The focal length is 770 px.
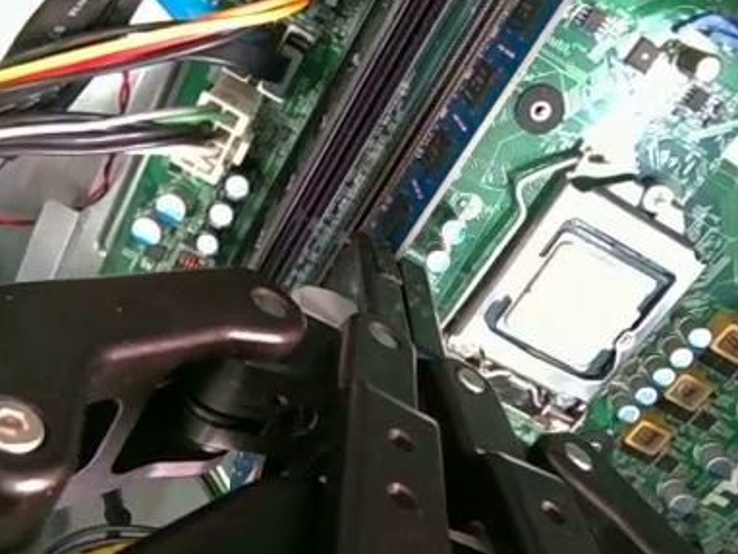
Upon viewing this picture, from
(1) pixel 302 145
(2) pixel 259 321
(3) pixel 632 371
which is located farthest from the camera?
(3) pixel 632 371

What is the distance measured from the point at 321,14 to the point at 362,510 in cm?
13.5

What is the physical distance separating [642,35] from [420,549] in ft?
0.49

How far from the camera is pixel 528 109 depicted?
0.19m

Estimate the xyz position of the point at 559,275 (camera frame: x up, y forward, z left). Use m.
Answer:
(0.000, 0.207, -0.050)

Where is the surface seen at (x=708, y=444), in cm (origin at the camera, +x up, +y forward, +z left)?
(-5.1, 23.4, -10.2)

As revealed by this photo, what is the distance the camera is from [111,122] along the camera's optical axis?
15.0cm

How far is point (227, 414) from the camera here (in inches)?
4.36

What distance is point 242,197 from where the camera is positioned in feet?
0.63

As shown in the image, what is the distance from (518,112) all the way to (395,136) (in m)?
0.03

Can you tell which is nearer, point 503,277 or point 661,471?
point 503,277

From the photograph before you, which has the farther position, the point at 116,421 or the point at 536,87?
the point at 536,87

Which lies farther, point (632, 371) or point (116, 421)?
point (632, 371)

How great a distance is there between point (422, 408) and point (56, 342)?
6.1 centimetres

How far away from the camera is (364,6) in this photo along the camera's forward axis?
0.593 feet

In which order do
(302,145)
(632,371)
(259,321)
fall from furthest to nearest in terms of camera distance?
(632,371)
(302,145)
(259,321)

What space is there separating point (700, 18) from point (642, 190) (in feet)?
0.14

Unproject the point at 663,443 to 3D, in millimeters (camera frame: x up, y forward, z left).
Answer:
(-49, 227, -86)

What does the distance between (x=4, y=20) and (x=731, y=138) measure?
7.41 inches

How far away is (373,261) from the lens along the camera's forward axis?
0.16 meters

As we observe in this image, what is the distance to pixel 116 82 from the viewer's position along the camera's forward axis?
200 millimetres

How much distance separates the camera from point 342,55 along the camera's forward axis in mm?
185

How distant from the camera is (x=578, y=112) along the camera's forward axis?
19.5cm
